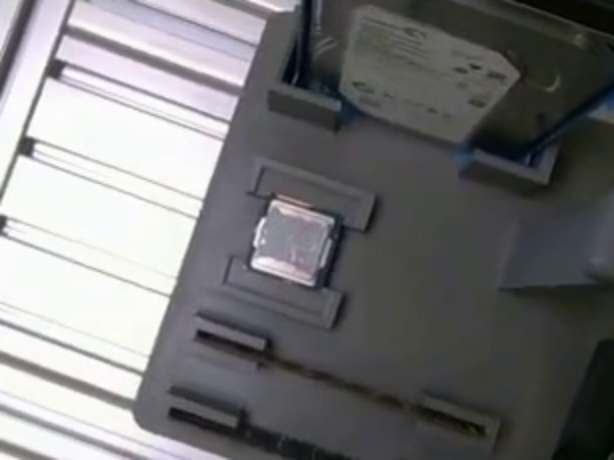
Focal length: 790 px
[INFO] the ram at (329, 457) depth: 359 millimeters
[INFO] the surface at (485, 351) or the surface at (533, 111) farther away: the surface at (485, 351)
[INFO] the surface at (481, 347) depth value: 366 millimeters
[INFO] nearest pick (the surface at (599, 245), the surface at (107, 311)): the surface at (599, 245)
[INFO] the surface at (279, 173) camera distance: 364 millimeters
